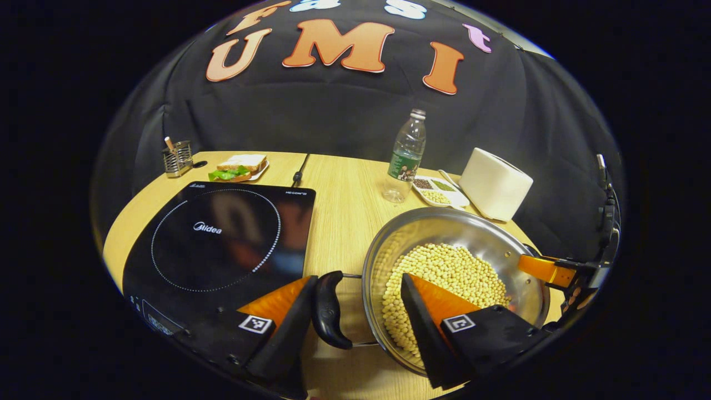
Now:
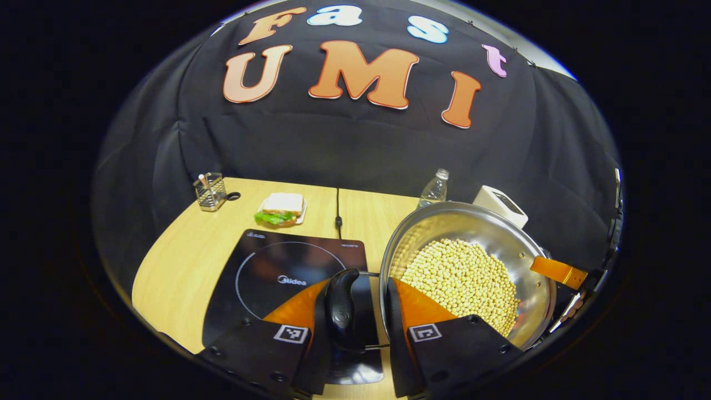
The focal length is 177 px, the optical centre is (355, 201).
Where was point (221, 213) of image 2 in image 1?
[184, 178]
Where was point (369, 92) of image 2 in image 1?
[343, 58]
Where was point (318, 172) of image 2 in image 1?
[290, 141]
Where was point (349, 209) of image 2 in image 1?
[317, 171]
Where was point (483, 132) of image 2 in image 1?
[472, 100]
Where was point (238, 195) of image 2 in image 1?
[204, 163]
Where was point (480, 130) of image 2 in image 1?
[468, 98]
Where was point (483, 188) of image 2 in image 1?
[476, 149]
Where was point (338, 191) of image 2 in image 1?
[308, 155]
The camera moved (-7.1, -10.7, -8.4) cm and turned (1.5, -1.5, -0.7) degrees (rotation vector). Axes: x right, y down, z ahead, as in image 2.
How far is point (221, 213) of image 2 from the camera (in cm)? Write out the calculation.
Same point in image 1: (184, 178)
Lens distortion: too large to triangulate
Estimated depth ≈ 41.2 cm
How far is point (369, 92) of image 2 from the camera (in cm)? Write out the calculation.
Same point in image 1: (343, 58)
Lens distortion: too large to triangulate
Estimated depth ≈ 50.5 cm
